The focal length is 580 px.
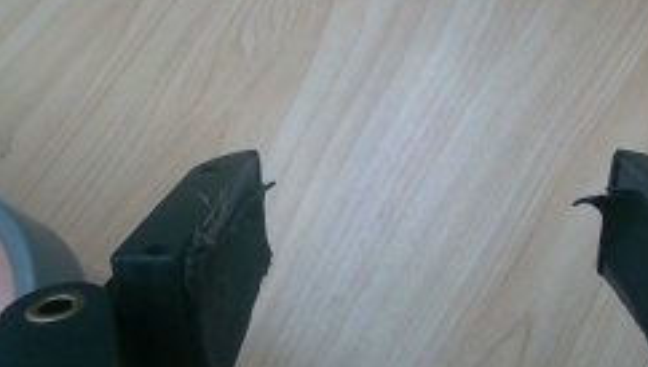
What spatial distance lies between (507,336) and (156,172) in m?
0.149

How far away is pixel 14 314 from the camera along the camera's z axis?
7.4 cm

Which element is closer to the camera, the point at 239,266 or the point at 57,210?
the point at 239,266

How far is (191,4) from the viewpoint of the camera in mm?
281

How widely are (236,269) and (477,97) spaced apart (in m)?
0.137

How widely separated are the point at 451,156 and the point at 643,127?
0.207 feet

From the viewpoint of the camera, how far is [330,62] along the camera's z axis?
235mm

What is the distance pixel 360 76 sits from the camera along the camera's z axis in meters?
0.226

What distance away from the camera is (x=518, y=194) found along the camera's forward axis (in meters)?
0.182

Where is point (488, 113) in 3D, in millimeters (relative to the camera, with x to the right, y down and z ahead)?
(58, -24, 199)

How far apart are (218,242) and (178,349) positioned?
0.016 metres

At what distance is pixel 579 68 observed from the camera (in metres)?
0.195

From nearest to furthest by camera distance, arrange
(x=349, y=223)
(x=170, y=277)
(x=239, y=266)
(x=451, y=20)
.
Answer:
(x=170, y=277) < (x=239, y=266) < (x=349, y=223) < (x=451, y=20)

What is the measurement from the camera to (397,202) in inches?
7.69

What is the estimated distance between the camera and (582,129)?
0.184 metres

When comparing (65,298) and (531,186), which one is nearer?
(65,298)

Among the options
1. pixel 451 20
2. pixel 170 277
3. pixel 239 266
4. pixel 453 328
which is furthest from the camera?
pixel 451 20

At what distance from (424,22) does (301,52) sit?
0.170 ft

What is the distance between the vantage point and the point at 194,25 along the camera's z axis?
273 mm

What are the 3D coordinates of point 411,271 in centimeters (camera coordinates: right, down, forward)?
(2.8, 2.8, 18.2)

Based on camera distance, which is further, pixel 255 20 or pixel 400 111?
pixel 255 20

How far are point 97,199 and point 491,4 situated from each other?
0.173 m

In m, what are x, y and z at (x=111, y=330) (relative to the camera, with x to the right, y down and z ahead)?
(-0.024, 0.017, 0.070)
